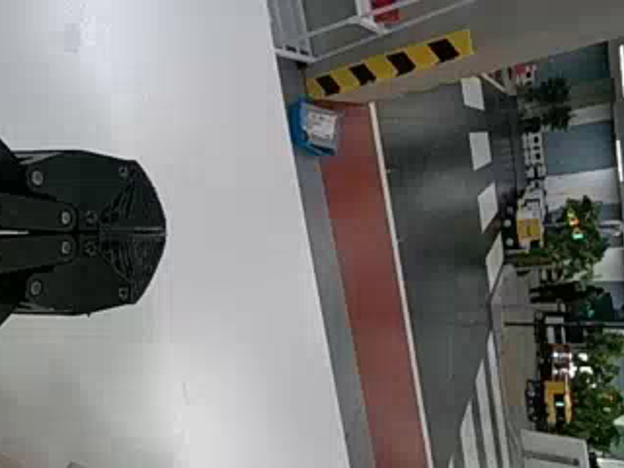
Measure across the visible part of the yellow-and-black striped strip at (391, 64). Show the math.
Physical size ≈ 77.4 cm
Opposite edges: (309, 89), (470, 41)
Size in the image = √((470 - 309)² + (89 - 41)²) = 168 px
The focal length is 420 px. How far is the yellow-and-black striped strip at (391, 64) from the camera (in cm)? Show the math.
Depth = focal length · physical size / size in the image = 420 · 77.4 / 168 = 193.5 cm
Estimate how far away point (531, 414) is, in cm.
772.1
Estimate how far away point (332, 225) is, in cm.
229.6
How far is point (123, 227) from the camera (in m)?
0.156
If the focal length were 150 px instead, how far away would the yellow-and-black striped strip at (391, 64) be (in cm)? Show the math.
Depth = focal length · physical size / size in the image = 150 · 77.4 / 168 = 69.1 cm
